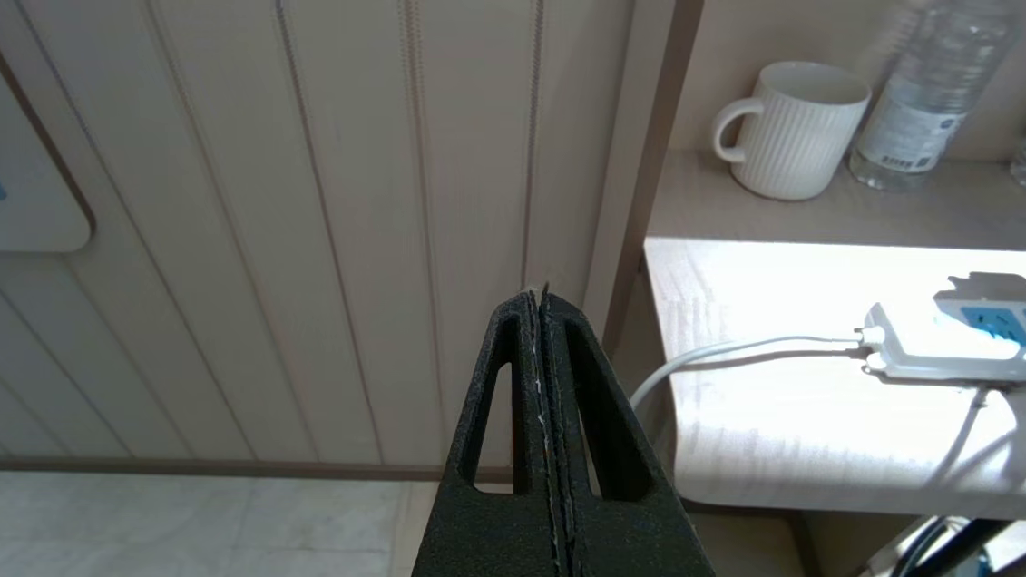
Q: On a centred gripper, which side is a bumper pad against the mug least needed, right or left?
A. right
B. left
A: B
Q: If you stood behind the camera looking the way it points, which hand would be on the side of the power strip: left or right?
A. left
B. right
A: B
Q: Ignoring the half of the frame that the power strip is missing from, which half remains to look at, right or left?
A. right
B. left
A: A
Q: Suppose you stand behind the camera facing the same way. Which shoulder, right or left, is the mug closer to?
A. left
B. right
A: B
